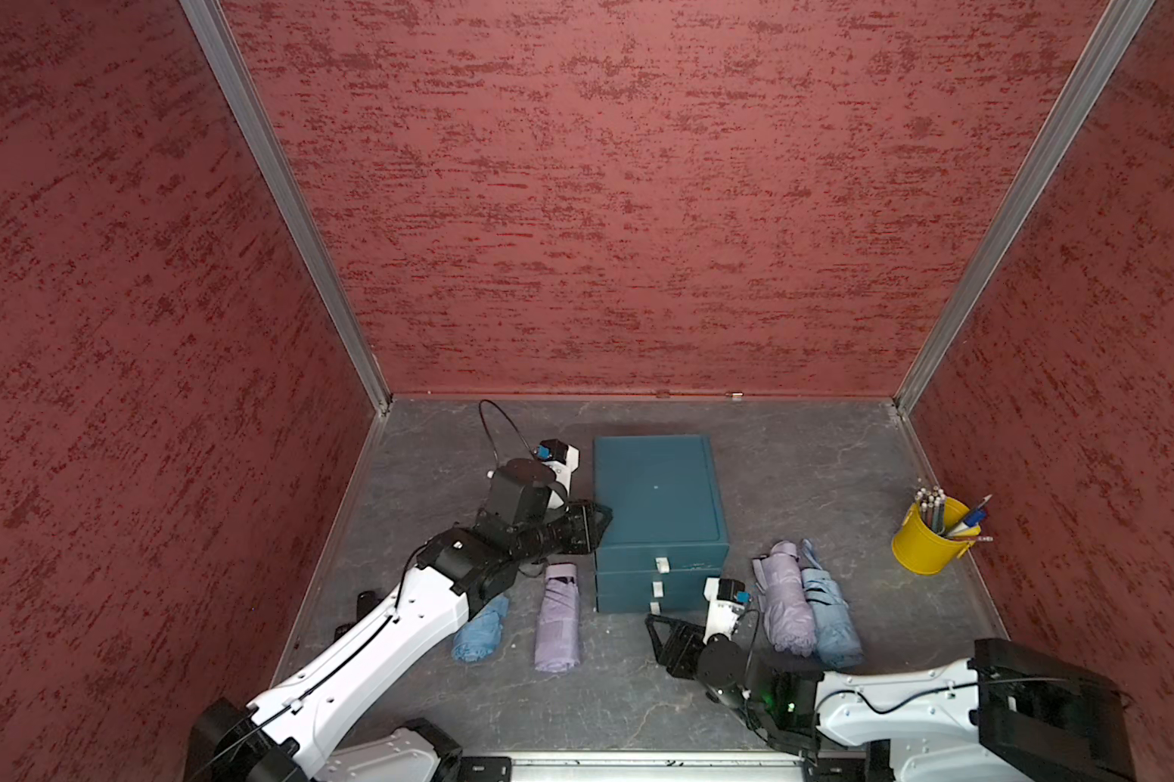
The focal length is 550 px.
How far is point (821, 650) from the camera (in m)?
0.85
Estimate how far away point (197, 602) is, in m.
0.73
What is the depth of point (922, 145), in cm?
85.0
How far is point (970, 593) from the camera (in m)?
0.98
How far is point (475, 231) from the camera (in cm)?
95.7
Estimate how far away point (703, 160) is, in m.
0.86
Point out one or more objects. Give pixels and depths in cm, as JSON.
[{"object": "pens in cup", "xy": [931, 500], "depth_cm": 85.7}, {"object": "yellow pen cup", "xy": [919, 549], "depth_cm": 92.7}]
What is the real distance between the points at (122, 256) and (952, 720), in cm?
97.1
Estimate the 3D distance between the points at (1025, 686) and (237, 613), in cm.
98.4
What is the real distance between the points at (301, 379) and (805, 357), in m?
0.99
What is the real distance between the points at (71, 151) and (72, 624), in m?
0.48
